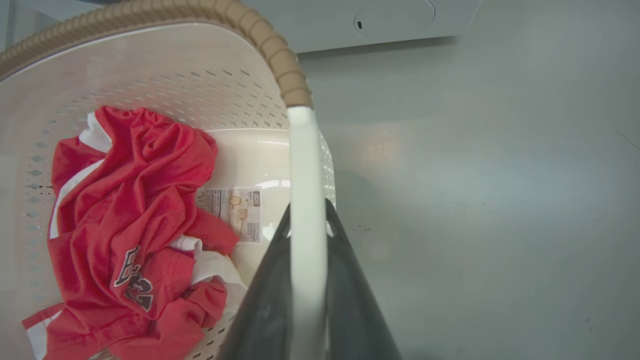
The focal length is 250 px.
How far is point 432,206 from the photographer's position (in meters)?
0.286

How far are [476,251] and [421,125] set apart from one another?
157 mm

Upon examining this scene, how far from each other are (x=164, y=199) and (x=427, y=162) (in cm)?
26.9

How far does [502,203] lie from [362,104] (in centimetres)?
19.8

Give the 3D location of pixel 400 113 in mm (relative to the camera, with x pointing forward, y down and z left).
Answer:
(296, -104, -98)

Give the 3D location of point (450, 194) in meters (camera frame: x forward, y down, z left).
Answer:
(0.282, -0.005, -0.150)

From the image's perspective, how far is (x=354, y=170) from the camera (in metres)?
0.312

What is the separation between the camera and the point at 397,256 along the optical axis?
29.3 cm

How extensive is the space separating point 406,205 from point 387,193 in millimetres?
26

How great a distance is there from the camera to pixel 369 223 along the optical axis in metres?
0.304

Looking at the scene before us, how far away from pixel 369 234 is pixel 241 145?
179mm

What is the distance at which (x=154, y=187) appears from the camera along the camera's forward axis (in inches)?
7.75

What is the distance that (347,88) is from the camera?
1.020 feet

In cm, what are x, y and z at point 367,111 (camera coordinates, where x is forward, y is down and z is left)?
(30.7, -11.0, -6.0)

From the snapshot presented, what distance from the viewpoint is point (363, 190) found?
1.014ft

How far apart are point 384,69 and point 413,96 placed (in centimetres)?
4.9

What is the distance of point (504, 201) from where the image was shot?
10.56 inches

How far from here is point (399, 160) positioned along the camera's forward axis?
297 mm
